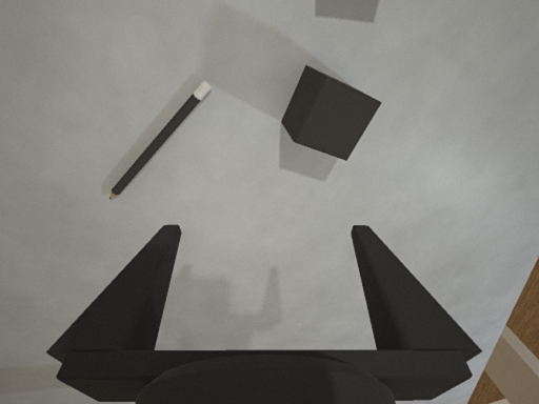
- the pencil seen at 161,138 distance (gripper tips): 6 in
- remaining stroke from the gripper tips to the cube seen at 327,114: 4 in
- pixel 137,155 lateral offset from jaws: 4 in to the left
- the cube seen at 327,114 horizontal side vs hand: right
